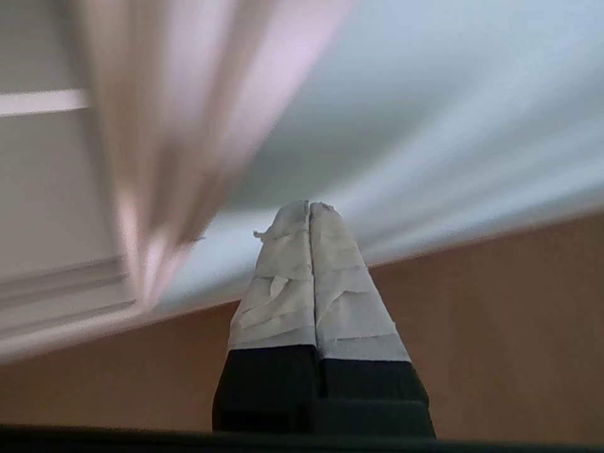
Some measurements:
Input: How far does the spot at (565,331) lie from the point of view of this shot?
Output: About 98.5 centimetres.
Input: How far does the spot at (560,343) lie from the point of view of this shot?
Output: About 97.0 centimetres.
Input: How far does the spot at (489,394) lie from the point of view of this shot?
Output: About 85.7 centimetres.
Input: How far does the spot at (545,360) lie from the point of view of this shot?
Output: About 93.8 centimetres.
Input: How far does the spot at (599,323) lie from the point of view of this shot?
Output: About 103.5 centimetres.
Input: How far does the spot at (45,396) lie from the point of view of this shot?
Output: About 57.0 centimetres.
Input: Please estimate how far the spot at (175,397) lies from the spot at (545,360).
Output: About 79.9 centimetres.
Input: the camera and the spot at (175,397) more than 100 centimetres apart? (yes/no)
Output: No.
